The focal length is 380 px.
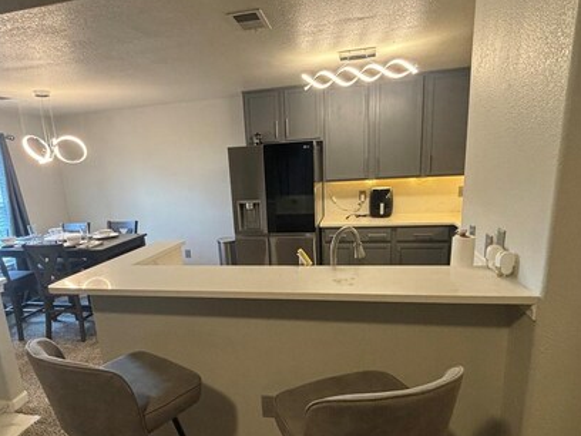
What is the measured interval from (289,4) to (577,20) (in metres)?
1.44

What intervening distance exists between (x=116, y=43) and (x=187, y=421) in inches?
95.3

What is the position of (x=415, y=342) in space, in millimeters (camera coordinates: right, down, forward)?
(520, 536, 1602)

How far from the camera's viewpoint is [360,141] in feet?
14.1

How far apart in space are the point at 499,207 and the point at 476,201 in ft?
1.40

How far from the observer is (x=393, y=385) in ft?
4.50

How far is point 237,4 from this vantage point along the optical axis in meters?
2.19

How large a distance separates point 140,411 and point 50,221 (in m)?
5.40

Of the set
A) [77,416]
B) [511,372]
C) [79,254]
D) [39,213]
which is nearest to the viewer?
[77,416]

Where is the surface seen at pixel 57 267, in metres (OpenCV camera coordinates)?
(-2.28, 0.49, 3.56)

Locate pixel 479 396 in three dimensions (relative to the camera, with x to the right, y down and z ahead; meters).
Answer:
(0.79, 0.76, 1.59)

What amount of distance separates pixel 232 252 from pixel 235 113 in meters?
1.90

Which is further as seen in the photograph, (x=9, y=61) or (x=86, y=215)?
(x=86, y=215)

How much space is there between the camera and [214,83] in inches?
163

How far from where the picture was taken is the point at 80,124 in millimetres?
5692

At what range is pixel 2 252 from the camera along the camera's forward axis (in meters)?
3.58

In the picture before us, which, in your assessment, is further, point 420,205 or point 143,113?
point 143,113

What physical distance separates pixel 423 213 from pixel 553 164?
3.34 m

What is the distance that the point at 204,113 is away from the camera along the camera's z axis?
5.30 m

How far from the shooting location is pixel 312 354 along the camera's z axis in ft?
5.53

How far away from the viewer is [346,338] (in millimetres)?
1650

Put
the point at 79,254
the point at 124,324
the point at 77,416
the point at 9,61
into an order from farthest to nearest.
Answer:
1. the point at 79,254
2. the point at 9,61
3. the point at 124,324
4. the point at 77,416

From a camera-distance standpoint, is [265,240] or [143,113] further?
[143,113]
